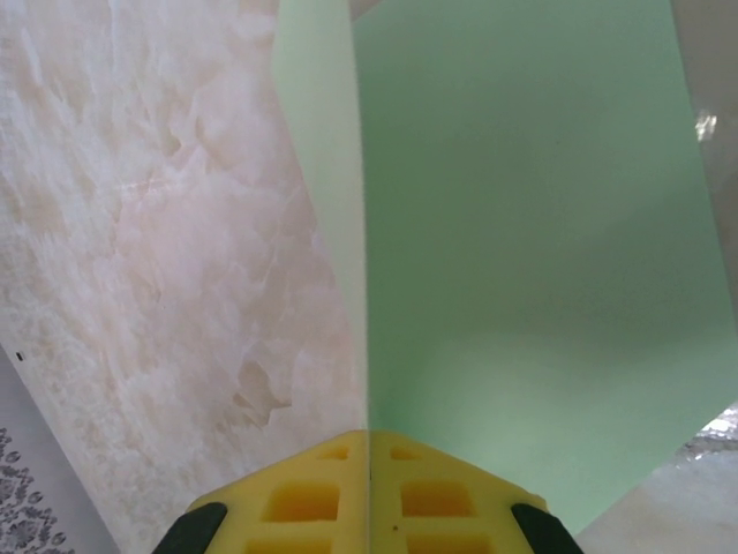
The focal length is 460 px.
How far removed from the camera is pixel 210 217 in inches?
6.90

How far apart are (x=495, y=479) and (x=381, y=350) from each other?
73 millimetres

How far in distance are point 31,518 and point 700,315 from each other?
0.689 m

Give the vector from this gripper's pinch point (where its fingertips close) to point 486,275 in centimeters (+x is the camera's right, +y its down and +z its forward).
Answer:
(2.7, -3.7, 1.6)

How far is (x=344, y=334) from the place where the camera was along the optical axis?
15.0 cm

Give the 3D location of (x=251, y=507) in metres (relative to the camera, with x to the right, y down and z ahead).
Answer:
(-0.016, 0.031, 0.063)

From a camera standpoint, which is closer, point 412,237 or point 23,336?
point 412,237

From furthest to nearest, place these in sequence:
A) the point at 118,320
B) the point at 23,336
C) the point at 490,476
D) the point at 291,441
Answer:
the point at 23,336 → the point at 118,320 → the point at 291,441 → the point at 490,476

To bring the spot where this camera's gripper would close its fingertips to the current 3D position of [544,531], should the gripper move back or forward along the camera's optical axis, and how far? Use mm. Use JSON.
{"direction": "back", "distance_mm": 37}

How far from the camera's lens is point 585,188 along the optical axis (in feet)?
0.294

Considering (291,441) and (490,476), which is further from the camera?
(291,441)

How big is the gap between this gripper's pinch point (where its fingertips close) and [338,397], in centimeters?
7.1

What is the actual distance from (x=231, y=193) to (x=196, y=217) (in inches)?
1.11

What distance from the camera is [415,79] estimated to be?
0.342 feet

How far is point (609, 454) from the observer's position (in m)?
0.105

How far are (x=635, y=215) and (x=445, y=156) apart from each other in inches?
1.65

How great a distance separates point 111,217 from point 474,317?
0.201m

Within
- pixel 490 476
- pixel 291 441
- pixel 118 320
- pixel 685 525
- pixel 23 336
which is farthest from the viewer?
pixel 23 336

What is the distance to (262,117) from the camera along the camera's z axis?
0.458ft

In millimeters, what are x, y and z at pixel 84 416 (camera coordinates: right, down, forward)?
(-259, 122, 409)

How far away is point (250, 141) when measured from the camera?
147mm

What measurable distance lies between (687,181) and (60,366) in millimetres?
473

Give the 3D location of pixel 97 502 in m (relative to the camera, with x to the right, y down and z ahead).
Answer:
(-0.307, 0.249, 0.506)

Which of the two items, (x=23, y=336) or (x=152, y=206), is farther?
(x=23, y=336)

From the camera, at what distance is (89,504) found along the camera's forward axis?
0.545 metres

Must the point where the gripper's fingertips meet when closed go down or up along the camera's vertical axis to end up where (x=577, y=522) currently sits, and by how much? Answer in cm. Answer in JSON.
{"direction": "down", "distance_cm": 2.7}

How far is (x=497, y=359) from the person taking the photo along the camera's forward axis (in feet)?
0.378
